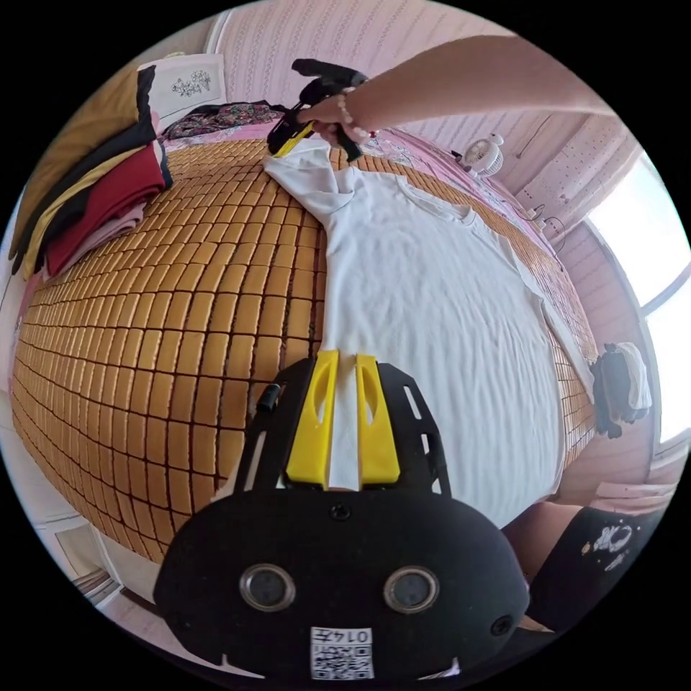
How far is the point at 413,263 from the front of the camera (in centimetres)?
29.8

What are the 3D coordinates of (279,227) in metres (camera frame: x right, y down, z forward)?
(-0.101, -0.186, 0.257)

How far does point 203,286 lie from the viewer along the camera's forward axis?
196 mm

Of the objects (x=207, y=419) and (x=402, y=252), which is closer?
(x=207, y=419)

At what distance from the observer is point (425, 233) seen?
0.35m

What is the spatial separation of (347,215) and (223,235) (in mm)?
194

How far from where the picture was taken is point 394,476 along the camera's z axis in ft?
0.20

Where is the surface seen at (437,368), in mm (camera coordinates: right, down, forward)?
(114, 21, 240)

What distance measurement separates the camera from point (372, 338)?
0.23m

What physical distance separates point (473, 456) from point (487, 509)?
9.5 centimetres

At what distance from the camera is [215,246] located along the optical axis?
0.22m

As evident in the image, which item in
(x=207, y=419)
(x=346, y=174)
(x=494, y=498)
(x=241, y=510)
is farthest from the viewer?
(x=346, y=174)

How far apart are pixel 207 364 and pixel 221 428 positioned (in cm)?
6.5

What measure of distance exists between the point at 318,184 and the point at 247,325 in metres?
0.31

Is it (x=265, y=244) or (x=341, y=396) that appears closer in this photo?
(x=341, y=396)

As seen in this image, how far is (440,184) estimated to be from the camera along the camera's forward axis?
52.6 centimetres

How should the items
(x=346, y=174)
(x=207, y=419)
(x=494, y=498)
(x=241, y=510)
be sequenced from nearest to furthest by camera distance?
(x=241, y=510) → (x=207, y=419) → (x=494, y=498) → (x=346, y=174)

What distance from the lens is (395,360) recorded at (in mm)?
227

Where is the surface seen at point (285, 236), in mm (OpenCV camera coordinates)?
(-89, -165, 253)

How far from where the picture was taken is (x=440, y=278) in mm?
306

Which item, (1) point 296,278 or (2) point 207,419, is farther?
(1) point 296,278

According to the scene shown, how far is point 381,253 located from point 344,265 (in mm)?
76

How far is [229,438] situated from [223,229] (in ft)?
0.93
